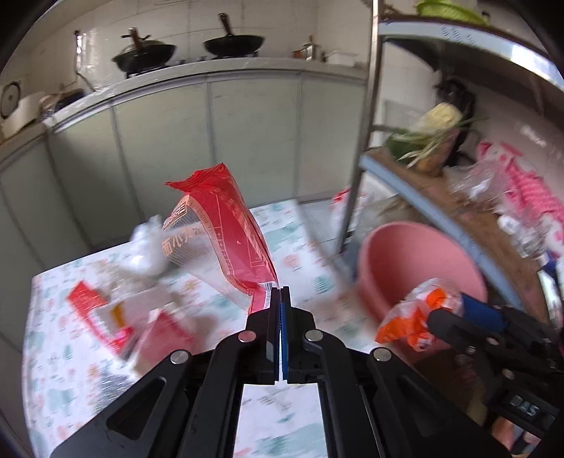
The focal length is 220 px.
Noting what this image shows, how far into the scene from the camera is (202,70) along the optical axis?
590mm

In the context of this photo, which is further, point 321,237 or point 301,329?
point 321,237

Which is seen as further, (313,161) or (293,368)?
(313,161)

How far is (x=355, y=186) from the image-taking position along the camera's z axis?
617 mm

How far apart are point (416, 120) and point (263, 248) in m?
0.491

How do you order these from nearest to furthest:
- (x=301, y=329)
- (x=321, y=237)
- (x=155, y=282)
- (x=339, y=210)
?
1. (x=301, y=329)
2. (x=155, y=282)
3. (x=339, y=210)
4. (x=321, y=237)

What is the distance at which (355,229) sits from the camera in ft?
2.213

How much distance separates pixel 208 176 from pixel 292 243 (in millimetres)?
185

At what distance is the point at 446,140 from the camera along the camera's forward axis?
36.5 centimetres

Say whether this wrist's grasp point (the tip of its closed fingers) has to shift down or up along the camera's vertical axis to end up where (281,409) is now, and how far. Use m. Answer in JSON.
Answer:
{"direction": "down", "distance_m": 0.115}

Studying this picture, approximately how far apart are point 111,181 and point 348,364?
1048mm

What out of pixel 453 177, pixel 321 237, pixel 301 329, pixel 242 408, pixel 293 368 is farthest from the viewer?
pixel 321 237

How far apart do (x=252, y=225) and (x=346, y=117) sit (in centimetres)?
105.5

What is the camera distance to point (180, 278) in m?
0.253

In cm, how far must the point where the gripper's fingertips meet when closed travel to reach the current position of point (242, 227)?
4.9

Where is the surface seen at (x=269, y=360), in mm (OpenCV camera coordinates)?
(-4, 44, 71)

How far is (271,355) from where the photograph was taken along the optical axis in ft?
0.238

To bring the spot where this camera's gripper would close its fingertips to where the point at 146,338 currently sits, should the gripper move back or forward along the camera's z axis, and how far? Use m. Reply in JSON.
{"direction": "forward", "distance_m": 0.019}

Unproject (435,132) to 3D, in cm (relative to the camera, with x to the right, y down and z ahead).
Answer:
(34.6, -24.0, 35.1)

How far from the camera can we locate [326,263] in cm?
26.9

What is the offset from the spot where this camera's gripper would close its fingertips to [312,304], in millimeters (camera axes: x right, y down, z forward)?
(36, 38, 104)

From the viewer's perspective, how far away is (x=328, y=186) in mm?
1200

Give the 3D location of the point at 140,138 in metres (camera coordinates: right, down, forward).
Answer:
(-0.560, -0.406, 0.671)

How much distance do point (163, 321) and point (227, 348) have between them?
14.2 cm

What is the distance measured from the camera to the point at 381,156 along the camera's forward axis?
0.494 meters

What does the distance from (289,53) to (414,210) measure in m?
1.264

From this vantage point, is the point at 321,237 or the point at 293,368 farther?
the point at 321,237
